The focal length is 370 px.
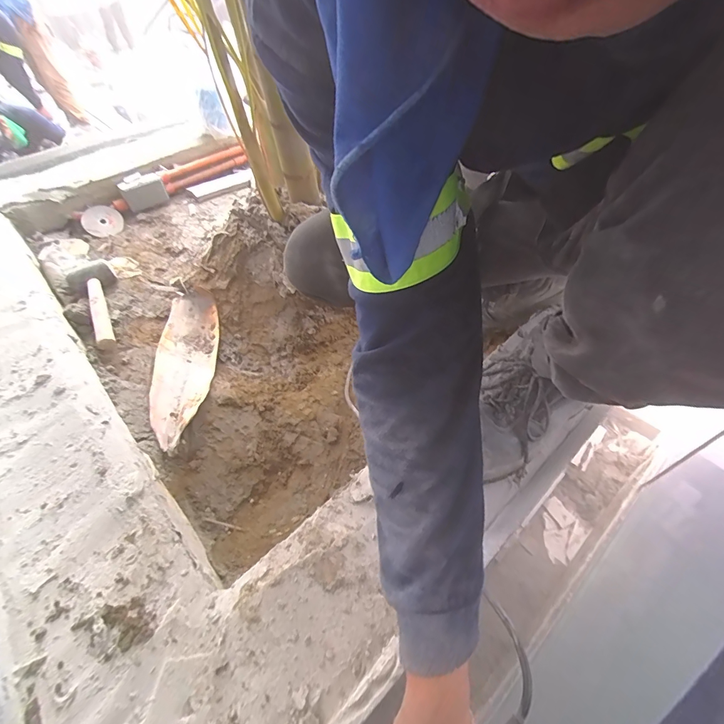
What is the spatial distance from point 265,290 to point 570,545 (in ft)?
4.64

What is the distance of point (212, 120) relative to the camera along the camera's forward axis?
1.23m

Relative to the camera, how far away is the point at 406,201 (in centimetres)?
17.6

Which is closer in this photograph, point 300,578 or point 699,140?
point 699,140

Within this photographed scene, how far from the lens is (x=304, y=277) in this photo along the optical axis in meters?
0.52

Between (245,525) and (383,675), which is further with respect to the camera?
(245,525)

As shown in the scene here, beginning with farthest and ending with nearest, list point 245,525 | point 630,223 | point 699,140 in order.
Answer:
point 245,525 → point 630,223 → point 699,140

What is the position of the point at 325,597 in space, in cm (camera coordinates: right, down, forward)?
(-4.0, 25.5, 40.2)

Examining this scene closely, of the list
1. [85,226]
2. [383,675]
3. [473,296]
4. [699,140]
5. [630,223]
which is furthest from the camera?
[85,226]

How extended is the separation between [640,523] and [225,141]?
1807 mm

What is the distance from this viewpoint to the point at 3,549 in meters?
0.44

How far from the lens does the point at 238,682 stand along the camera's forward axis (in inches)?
14.03

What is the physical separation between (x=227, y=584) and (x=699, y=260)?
588 mm

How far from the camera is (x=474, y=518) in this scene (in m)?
0.27

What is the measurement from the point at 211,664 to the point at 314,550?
13.8 centimetres

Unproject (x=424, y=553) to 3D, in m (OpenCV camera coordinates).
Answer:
(0.043, 0.131, 0.254)

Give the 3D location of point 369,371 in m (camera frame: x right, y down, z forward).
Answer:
(0.005, 0.007, 0.279)

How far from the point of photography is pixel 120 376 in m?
0.73

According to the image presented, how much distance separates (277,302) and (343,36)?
0.71 meters

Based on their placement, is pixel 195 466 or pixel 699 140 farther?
pixel 195 466

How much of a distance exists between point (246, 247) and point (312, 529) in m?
0.65

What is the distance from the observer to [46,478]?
1.636 ft

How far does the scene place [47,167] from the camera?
119.5cm
